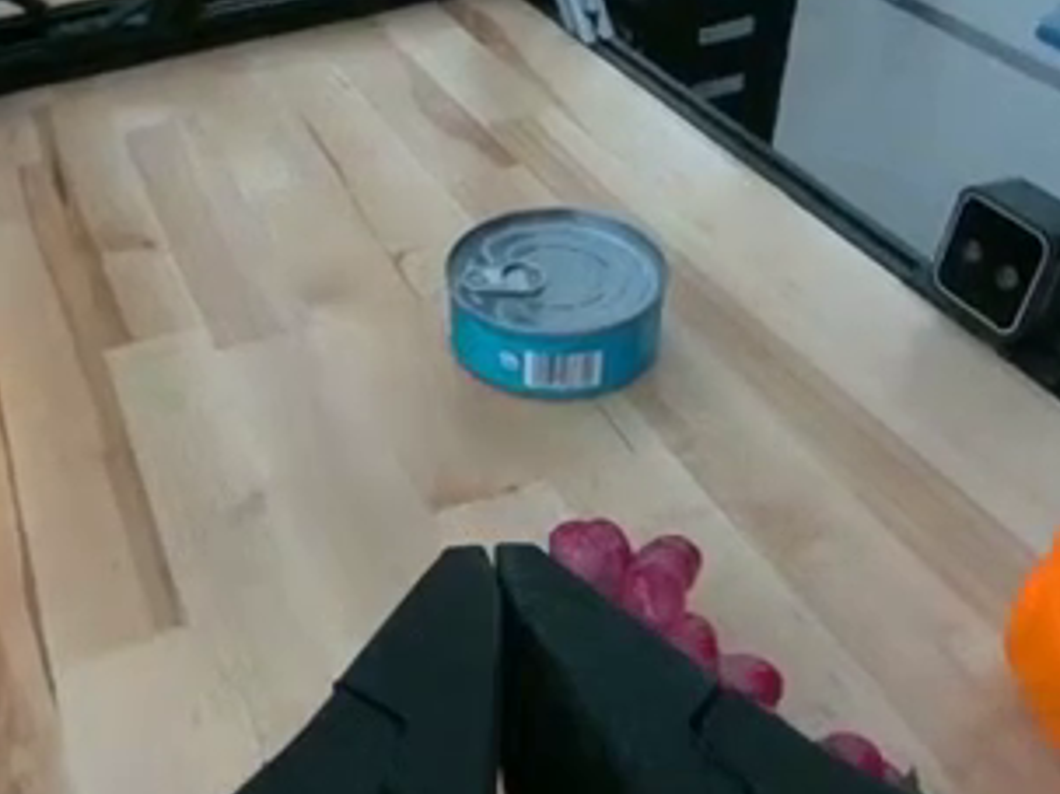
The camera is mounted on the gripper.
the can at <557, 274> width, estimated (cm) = 7.8
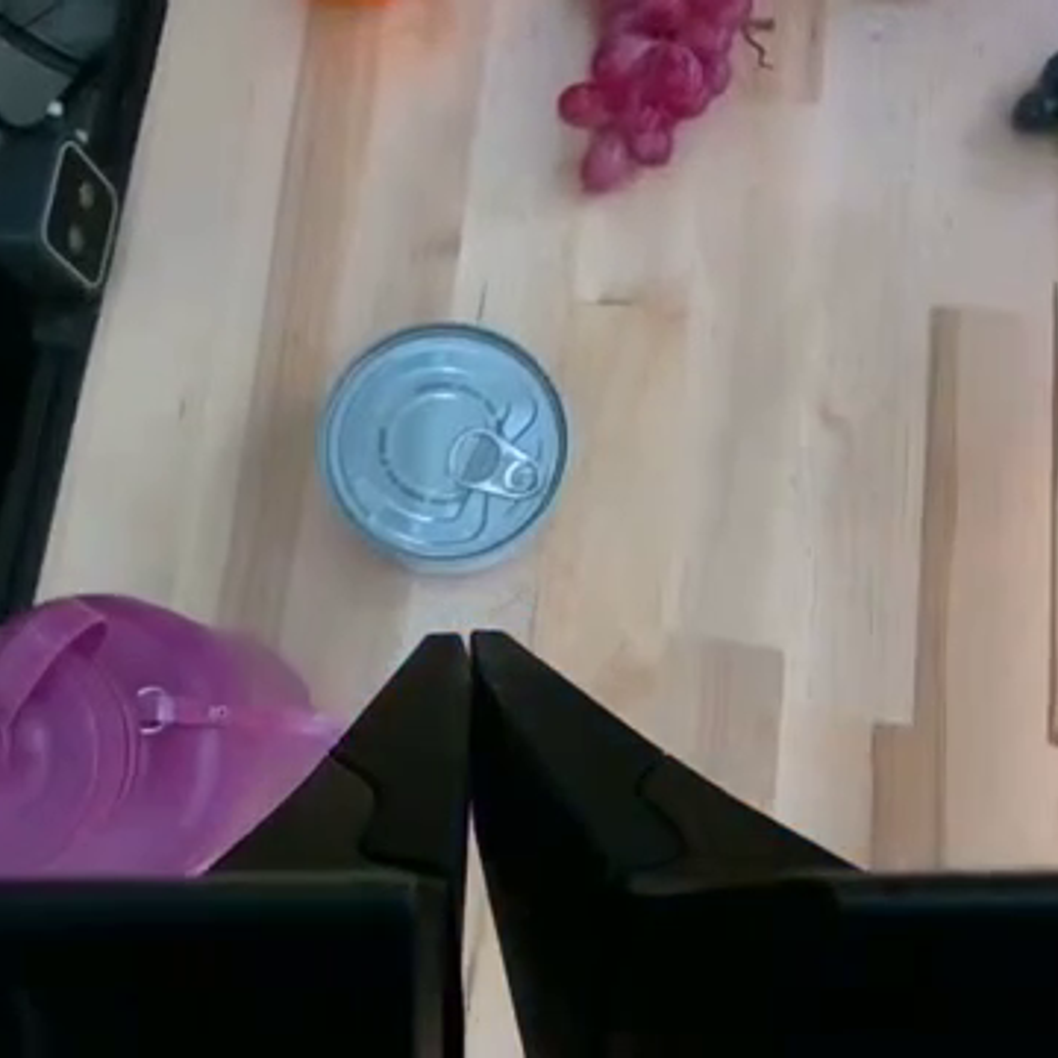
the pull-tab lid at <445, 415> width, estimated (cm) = 8.3
